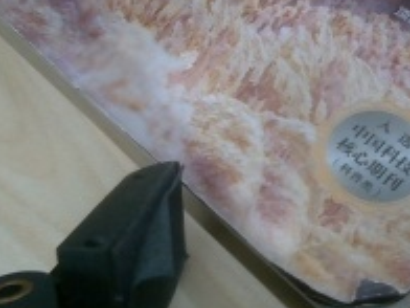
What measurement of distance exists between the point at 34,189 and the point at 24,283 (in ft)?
0.311

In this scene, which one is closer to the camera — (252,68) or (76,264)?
(76,264)

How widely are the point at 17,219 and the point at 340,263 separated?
107mm

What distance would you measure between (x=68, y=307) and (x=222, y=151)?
0.078 m

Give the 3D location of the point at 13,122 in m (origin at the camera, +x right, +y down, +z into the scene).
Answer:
(-0.065, -0.011, 0.172)

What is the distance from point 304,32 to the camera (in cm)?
14.3

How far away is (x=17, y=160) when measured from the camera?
0.166 metres

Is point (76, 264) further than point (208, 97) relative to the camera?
No

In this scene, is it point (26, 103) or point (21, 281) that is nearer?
point (21, 281)

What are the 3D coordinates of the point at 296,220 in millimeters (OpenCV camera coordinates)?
(23, 17, 113)

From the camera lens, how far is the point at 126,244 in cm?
7.4

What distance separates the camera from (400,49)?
128 millimetres

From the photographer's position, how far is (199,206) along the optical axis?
14.3 centimetres

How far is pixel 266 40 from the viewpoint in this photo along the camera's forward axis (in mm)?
149

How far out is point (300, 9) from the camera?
148 millimetres

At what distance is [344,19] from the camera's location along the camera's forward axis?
14.1 centimetres

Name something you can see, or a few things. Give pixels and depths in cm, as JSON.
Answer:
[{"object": "silver round sticker", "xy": [379, 158], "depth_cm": 11.0}, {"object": "magazine", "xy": [337, 191], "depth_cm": 11.1}]
